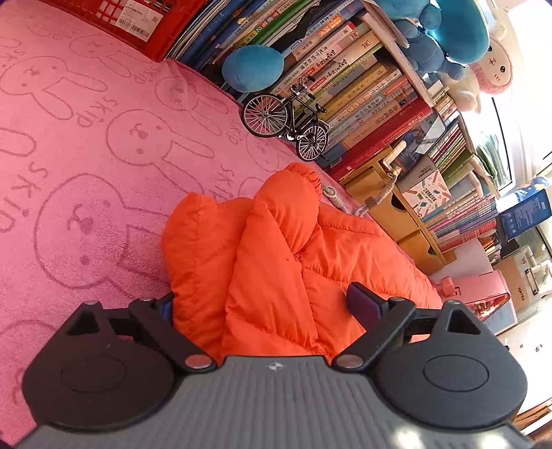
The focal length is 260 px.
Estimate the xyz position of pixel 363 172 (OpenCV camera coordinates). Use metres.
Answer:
(0.158, -0.093, 0.439)

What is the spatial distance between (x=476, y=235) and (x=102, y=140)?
0.877 meters

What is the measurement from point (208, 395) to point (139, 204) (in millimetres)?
141

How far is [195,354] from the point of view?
0.206 feet

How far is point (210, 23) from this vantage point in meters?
0.243

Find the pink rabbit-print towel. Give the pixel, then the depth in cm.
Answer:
(86, 155), 13.7 cm

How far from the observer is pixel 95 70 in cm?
17.1

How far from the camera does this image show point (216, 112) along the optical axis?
0.290 m

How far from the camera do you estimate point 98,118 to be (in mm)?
157

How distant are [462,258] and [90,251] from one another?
2.770 feet

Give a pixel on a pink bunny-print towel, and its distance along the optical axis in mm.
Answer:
(103,155), 148 mm

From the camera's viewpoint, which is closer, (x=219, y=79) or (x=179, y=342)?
(x=179, y=342)

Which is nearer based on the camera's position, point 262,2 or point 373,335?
point 373,335

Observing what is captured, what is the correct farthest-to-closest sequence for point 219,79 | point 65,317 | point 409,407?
point 219,79
point 65,317
point 409,407

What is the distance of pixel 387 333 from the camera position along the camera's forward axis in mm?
70

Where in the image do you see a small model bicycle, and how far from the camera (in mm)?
(286, 124), 334 mm

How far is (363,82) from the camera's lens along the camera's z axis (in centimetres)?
35.3

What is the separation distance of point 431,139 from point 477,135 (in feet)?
0.804

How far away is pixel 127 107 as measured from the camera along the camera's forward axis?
184mm

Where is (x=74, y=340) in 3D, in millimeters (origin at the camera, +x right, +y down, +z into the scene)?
(-61, 36, 55)
